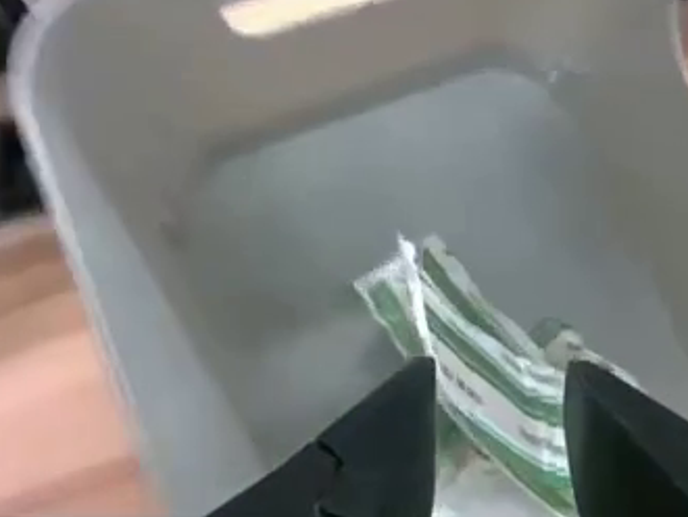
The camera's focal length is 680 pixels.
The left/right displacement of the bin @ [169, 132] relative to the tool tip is 76 mm left.
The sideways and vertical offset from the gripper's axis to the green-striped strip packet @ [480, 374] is 1 mm left and 24 mm down.
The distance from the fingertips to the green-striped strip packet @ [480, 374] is 61 mm.
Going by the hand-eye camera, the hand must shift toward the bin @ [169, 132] up.
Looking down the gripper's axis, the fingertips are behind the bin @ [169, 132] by 67 mm.
